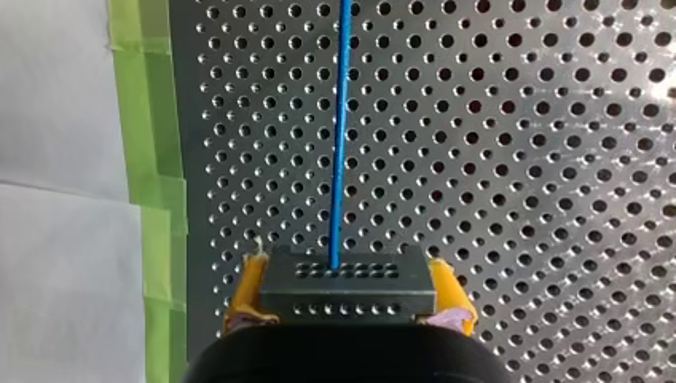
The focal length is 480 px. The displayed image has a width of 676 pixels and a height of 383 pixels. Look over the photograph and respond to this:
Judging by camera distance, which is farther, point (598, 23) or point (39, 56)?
point (39, 56)

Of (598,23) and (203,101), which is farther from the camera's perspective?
(203,101)

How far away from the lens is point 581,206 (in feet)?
1.011

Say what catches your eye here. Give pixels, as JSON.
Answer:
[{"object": "dark grey rectangular connector block", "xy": [348, 280]}, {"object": "thin blue cable", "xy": [340, 120]}]

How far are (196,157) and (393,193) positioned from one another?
0.499ft

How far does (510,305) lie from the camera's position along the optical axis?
13.21 inches

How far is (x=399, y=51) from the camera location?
0.311 m

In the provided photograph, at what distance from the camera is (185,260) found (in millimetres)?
393

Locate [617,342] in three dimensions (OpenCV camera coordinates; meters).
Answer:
(0.187, 0.092, 0.324)

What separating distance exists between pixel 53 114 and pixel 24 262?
152 millimetres

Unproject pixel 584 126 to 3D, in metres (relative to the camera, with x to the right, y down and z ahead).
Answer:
(0.150, -0.048, 0.296)

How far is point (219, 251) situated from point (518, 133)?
238 millimetres

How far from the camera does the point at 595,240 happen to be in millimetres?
314

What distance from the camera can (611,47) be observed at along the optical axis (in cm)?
28.2

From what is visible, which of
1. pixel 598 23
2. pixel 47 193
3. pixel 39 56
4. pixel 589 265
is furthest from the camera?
pixel 47 193

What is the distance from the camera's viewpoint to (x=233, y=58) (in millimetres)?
339

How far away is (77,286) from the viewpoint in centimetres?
43.7

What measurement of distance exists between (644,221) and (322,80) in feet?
0.738
